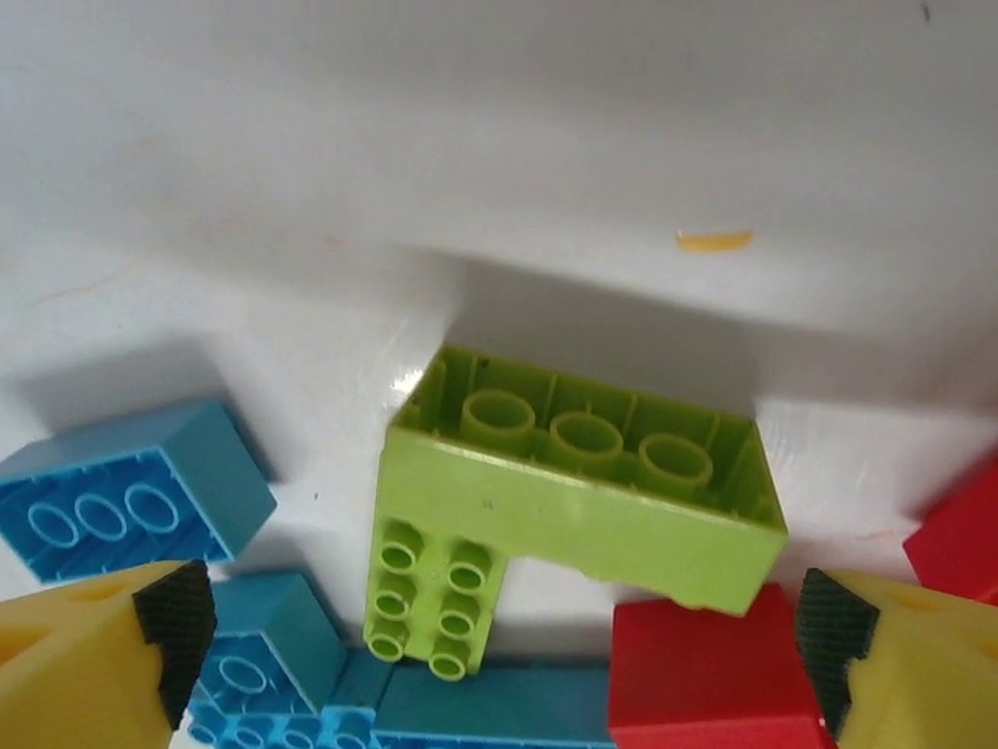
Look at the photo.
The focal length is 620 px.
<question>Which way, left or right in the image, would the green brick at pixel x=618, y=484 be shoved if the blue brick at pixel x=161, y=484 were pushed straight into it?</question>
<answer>right</answer>
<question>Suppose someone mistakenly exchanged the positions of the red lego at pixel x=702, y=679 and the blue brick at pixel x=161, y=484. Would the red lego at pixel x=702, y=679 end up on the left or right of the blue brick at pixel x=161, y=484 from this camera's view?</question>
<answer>left</answer>
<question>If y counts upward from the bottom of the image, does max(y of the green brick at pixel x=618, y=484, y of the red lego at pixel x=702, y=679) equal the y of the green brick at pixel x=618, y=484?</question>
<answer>yes</answer>
